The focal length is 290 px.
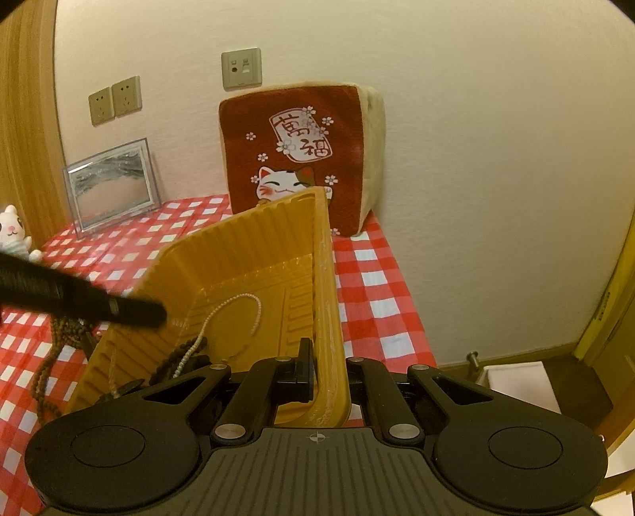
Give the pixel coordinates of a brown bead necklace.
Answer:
(56, 341)

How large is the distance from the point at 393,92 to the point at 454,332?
73.8 cm

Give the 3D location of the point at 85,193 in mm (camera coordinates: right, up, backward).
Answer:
(-503, 176, -480)

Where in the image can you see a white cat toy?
(12,234)

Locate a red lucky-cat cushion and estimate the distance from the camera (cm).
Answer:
[302,159], 40.1 cm

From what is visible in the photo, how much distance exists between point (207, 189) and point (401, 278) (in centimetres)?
50.6

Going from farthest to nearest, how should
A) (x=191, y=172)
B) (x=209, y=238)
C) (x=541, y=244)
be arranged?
(x=541, y=244)
(x=191, y=172)
(x=209, y=238)

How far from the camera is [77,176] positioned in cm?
45.9

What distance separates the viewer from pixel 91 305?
0.115 metres

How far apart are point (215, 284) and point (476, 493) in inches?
13.35

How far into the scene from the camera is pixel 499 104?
515mm

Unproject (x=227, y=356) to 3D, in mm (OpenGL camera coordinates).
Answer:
(-70, -64, -219)

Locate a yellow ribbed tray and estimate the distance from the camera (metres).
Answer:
[254,254], 0.323 metres

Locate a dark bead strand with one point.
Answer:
[179,357]

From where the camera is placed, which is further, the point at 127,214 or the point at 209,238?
the point at 127,214

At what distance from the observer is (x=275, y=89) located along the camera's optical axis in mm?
351

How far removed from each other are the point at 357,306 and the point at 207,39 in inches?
24.18

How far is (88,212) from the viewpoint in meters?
0.494

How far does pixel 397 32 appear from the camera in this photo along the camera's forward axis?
445mm

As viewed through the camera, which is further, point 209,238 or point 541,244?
point 541,244

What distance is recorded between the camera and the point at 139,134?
55.2cm

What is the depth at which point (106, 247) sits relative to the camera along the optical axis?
0.466 metres
